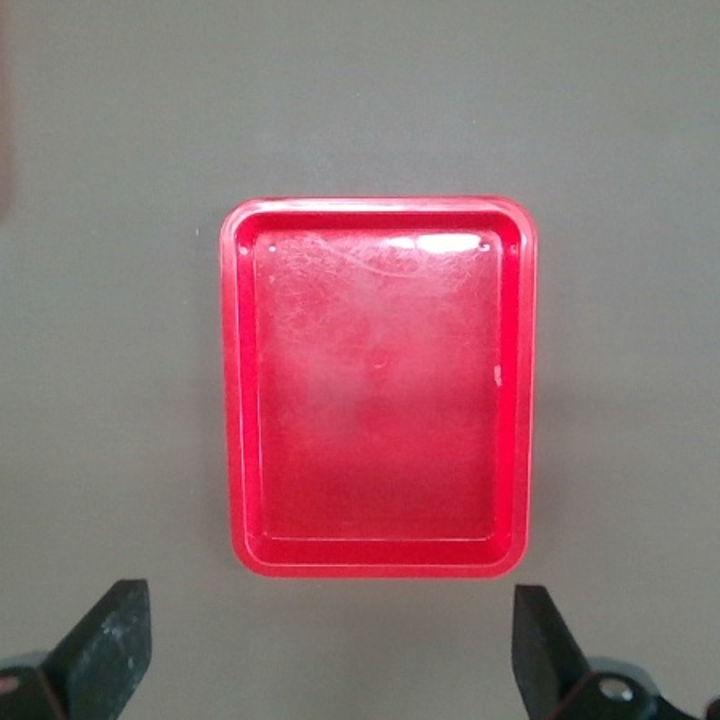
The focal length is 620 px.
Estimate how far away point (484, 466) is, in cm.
57.1
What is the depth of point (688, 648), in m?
0.593
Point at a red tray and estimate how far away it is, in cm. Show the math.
Position in the image: (375, 402)
Edges: (378, 199), (378, 576)
Size in pixels = 576 - 199 = 377 px
Real size ≈ 33.3 cm
Distance = focal length × real size / size in pixels = 620 × 33.3 / 377 = 54.8 cm
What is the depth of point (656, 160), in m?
0.532
